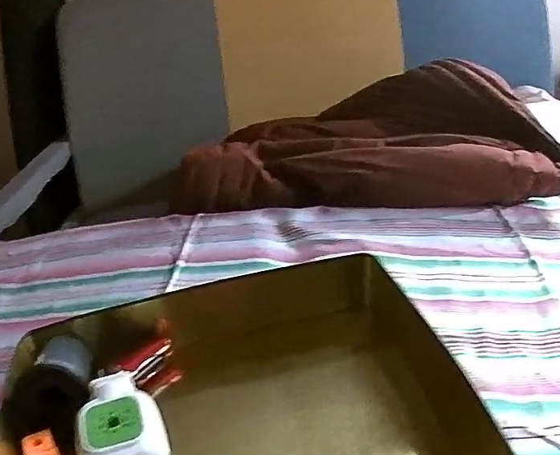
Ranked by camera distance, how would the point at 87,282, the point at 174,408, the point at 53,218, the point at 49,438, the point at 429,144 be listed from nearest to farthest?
the point at 49,438
the point at 174,408
the point at 87,282
the point at 429,144
the point at 53,218

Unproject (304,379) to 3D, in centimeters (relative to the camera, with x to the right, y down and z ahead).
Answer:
(1.8, 10.7, 33.5)

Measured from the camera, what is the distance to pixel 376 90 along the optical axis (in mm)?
775

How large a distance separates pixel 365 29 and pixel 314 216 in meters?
0.630

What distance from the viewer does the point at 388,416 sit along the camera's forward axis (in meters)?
0.298

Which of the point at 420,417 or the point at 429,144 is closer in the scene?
the point at 420,417

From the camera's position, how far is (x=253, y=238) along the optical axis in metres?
0.519

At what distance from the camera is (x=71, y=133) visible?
3.524 ft

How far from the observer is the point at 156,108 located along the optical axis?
104.9 centimetres

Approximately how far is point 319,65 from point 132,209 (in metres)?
0.517

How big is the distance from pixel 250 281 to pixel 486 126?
1.430 feet

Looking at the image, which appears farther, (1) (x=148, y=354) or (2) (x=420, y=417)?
(1) (x=148, y=354)

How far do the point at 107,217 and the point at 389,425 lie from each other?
0.932 metres

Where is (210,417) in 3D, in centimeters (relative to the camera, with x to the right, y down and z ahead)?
(-4.7, 12.7, 31.1)

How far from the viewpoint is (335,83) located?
1.022 metres

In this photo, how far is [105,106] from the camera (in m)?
1.053

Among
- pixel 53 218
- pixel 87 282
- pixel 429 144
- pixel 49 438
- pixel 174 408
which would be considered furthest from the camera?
pixel 53 218

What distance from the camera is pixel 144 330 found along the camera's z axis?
0.357 m

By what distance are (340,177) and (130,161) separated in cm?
66.7

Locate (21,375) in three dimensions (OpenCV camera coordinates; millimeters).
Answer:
(-173, 91, 284)

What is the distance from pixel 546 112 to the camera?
83.7 centimetres

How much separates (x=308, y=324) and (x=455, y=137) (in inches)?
13.23
